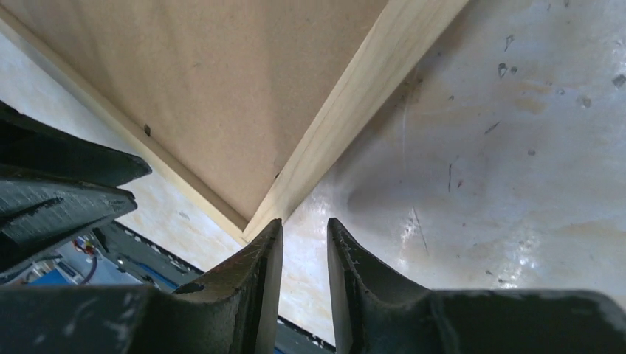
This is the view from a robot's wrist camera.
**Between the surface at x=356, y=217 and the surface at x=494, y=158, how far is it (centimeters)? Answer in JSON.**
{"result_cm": 6.6}

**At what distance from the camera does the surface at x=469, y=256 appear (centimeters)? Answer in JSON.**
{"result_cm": 12.7}

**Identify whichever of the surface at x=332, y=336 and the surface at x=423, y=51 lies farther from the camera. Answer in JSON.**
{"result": "surface at x=332, y=336"}

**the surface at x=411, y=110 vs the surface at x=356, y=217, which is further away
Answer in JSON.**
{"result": "surface at x=356, y=217"}

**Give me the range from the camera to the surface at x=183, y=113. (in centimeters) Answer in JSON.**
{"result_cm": 16.4}

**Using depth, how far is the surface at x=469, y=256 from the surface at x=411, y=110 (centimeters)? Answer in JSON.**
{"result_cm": 6.5}

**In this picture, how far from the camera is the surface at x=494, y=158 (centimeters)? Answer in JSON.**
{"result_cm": 10.0}

